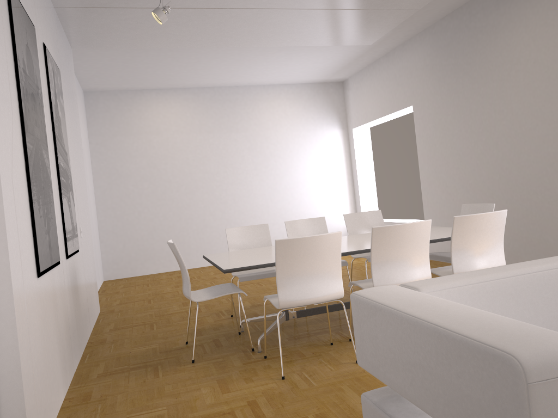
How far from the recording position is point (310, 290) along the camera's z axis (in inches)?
128

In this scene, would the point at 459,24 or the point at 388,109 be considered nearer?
the point at 459,24

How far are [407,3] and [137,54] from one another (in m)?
3.86

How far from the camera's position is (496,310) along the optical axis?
5.37 ft

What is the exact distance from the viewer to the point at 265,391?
3019 mm

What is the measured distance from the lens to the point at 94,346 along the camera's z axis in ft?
14.7

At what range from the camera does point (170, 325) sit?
4.97 meters

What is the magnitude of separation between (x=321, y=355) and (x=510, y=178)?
375 cm

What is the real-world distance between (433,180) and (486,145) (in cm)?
131

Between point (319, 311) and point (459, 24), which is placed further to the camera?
point (459, 24)

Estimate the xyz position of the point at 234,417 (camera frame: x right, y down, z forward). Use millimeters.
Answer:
(-251, 1225, 2702)

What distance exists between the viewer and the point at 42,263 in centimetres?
295

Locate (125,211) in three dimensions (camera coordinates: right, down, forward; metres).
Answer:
(-2.86, 0.24, 9.02)

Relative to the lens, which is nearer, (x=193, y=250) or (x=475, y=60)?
(x=475, y=60)

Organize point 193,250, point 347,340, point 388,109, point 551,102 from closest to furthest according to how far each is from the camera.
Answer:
point 347,340
point 551,102
point 388,109
point 193,250

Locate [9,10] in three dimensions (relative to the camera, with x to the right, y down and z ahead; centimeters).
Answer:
(-158, -111, 284)

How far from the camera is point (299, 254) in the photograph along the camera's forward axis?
320cm

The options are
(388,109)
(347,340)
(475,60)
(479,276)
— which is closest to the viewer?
(479,276)

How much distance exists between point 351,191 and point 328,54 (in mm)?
3234

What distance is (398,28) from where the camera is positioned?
7139 millimetres

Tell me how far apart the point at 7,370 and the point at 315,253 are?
6.08 feet

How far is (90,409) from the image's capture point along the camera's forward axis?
3.03m

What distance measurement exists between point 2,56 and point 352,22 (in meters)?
4.57
